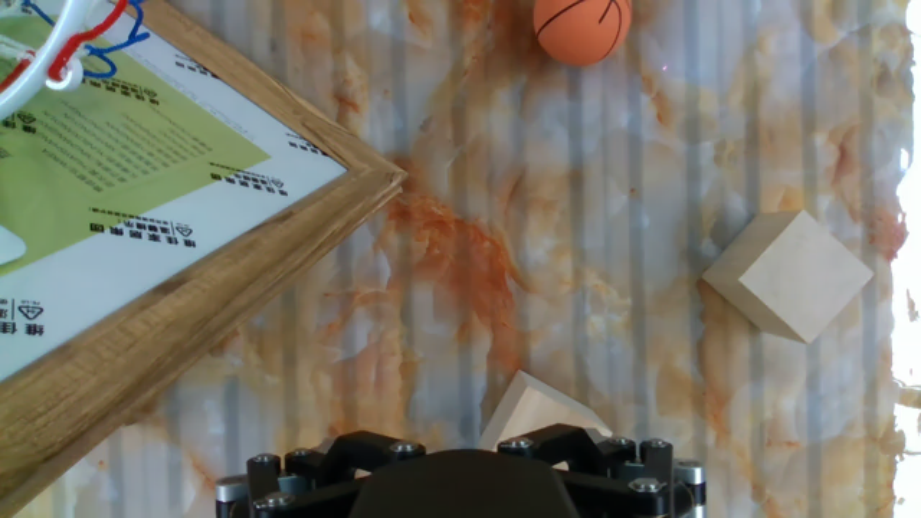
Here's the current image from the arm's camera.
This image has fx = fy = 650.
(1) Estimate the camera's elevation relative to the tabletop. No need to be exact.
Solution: It's 442 mm up.
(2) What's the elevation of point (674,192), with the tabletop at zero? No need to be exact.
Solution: Its height is 0 mm.
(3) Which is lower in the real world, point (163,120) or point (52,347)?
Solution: It's point (163,120).
